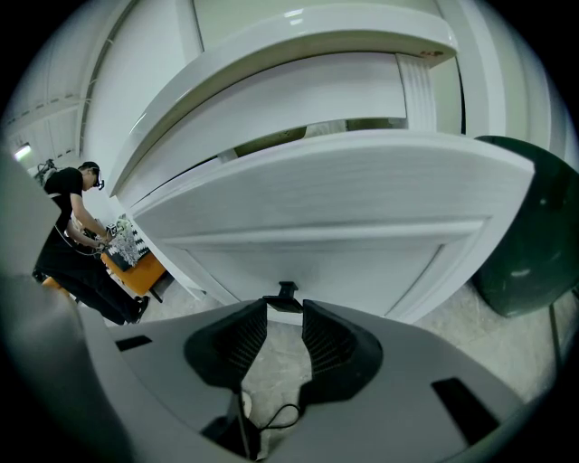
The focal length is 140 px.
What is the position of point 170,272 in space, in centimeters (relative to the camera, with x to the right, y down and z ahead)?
(-64.3, 22.2, 58.9)

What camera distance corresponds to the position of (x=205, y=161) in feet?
0.667

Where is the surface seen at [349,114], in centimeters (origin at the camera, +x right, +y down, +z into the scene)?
(7.2, -14.0, 12.4)

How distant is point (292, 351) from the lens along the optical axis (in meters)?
0.451

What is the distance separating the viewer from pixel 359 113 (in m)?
0.120

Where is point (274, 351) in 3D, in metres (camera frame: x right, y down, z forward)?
(-0.059, 0.500, 0.461)

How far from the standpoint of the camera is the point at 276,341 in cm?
48.9

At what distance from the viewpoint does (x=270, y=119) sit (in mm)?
146

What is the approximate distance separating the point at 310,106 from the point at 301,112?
1.3cm

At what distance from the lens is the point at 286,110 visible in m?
0.136

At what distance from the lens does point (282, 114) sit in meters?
0.140

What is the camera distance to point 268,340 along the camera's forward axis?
0.496 metres

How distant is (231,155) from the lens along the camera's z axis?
197 mm

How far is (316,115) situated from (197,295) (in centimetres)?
97.9

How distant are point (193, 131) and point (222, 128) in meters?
0.062
